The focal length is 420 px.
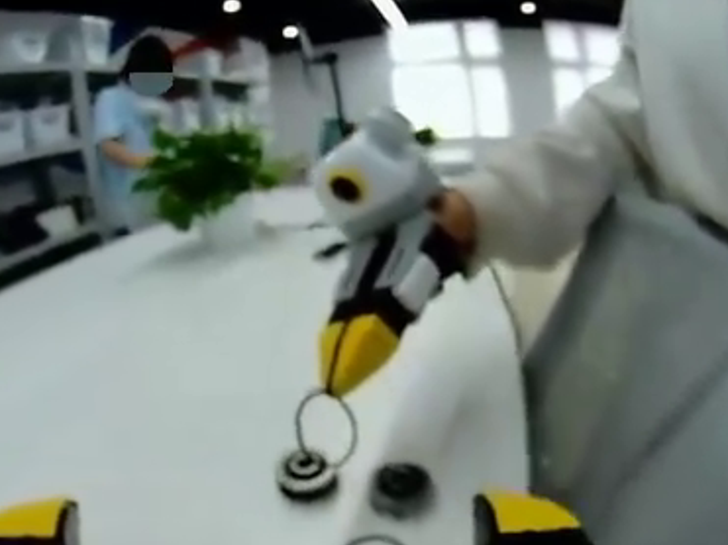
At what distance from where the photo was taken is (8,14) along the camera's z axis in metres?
1.75

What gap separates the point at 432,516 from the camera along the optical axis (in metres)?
0.23

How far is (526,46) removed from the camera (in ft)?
14.16

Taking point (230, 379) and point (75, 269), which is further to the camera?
point (75, 269)

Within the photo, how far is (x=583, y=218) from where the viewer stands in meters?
0.35

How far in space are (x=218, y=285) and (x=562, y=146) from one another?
0.59 metres

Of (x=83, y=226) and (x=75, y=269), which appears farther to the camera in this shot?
(x=83, y=226)

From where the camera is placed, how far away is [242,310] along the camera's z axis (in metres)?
0.58

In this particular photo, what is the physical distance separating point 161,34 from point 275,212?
3.23 meters

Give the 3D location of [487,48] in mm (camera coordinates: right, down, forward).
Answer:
(1645, -2720, 4444)

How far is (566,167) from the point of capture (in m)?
0.34

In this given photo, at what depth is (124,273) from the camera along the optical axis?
2.736ft

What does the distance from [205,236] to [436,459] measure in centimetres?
81.2

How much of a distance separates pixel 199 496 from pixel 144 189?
2.496 ft

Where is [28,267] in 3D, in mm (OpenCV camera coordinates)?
(-2113, -79, 2032)

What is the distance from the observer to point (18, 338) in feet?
1.68

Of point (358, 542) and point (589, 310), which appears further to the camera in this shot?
point (589, 310)
